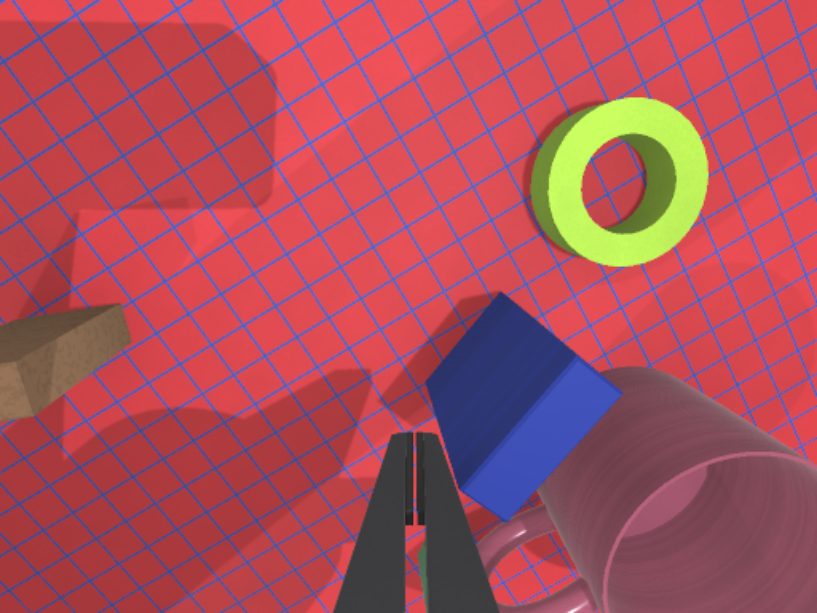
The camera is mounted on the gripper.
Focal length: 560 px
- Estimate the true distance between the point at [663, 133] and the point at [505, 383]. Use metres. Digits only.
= 0.097
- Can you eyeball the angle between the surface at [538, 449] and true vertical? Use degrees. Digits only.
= 90
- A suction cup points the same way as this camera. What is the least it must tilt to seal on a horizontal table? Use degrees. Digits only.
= 15
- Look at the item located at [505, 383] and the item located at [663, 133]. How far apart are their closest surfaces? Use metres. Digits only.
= 0.026
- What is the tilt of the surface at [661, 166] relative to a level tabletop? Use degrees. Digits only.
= 90
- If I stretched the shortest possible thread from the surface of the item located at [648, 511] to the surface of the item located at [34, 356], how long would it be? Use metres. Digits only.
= 0.138
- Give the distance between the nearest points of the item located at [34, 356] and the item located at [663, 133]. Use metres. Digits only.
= 0.149
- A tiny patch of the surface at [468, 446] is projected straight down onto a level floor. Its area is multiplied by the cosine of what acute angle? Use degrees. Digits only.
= 90
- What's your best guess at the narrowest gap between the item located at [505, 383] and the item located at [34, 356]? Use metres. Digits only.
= 0.106
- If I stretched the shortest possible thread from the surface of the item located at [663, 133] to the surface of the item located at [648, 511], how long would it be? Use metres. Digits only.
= 0.044
